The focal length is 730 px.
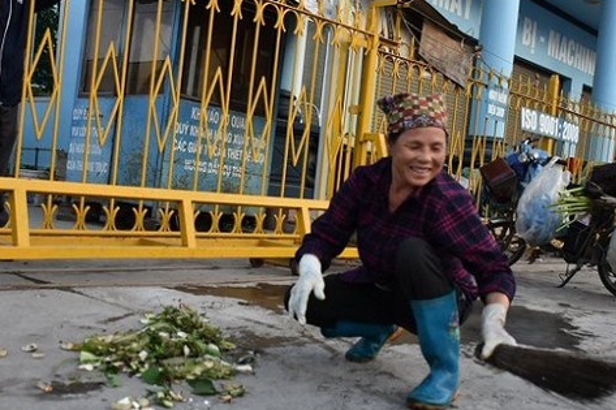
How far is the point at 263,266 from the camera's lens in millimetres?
5699

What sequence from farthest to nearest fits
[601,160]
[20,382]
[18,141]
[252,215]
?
[601,160] > [252,215] > [18,141] > [20,382]

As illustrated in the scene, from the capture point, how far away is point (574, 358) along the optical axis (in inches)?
109

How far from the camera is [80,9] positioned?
874 cm

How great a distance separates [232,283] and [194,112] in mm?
2581

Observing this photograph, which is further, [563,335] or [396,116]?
[563,335]

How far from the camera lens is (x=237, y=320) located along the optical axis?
12.0ft

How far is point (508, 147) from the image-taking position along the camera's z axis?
7.98 m

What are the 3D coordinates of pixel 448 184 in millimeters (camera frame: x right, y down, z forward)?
(530, -78, 2753)

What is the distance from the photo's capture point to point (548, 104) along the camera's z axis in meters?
8.06

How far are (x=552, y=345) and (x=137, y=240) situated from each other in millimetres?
2635

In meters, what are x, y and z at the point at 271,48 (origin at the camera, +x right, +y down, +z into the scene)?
(-0.38, -1.64, 7.73)

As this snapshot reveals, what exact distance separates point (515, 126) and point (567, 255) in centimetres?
192

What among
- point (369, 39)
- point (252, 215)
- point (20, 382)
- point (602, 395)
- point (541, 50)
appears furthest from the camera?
point (541, 50)

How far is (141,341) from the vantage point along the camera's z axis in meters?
2.86

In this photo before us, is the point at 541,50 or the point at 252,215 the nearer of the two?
the point at 252,215

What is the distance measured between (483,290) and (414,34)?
5754 millimetres

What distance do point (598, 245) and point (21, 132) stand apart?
4.59 metres

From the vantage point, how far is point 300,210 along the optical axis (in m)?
5.37

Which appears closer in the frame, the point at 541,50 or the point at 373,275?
the point at 373,275

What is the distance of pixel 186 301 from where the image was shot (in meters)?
4.02

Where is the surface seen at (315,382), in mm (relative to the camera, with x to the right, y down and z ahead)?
(30, 681, 2793)

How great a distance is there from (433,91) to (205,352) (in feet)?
14.3
